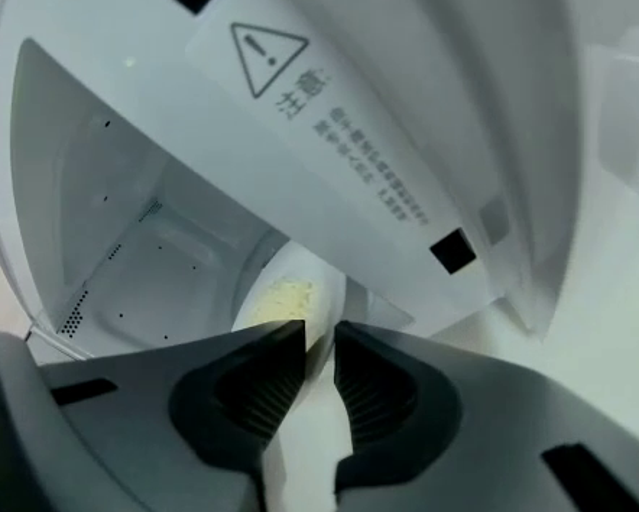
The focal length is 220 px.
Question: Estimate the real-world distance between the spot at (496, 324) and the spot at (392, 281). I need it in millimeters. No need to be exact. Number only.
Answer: 101

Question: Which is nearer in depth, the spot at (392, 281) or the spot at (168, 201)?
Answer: spot at (392, 281)

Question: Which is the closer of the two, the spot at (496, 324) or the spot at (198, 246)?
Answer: spot at (496, 324)

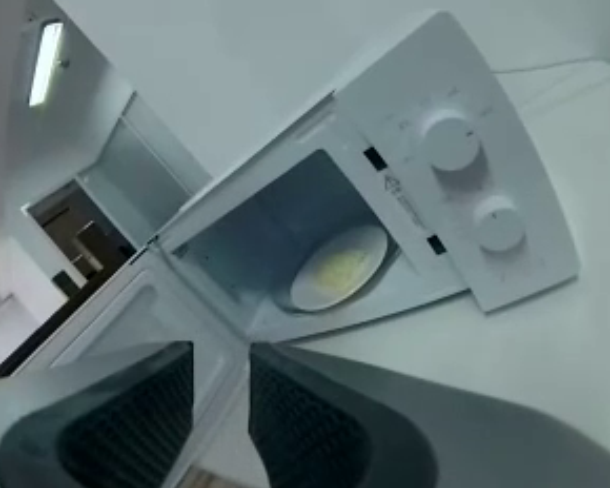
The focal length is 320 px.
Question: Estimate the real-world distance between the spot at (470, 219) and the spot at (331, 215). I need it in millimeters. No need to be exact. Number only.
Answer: 389

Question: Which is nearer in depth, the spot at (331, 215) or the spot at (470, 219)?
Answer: spot at (470, 219)

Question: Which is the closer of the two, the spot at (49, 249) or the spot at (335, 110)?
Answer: spot at (335, 110)

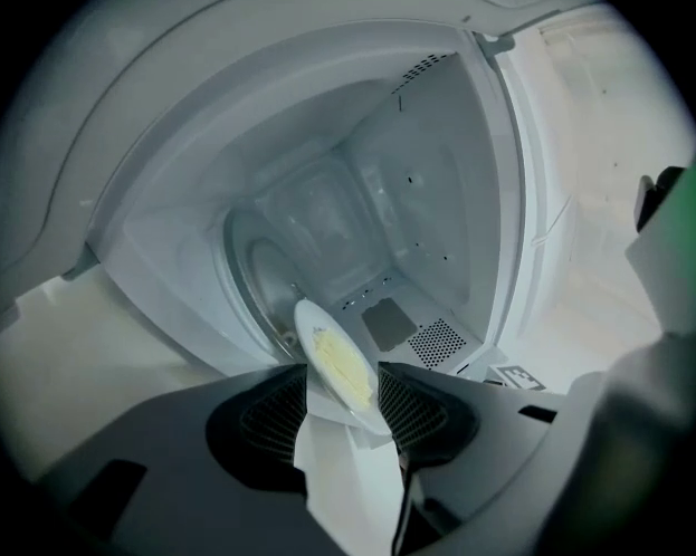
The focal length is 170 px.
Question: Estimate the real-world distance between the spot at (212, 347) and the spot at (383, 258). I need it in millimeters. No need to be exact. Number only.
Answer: 338

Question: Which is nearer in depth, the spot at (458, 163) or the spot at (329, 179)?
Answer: spot at (458, 163)

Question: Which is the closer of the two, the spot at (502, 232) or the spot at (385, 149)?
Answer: spot at (502, 232)

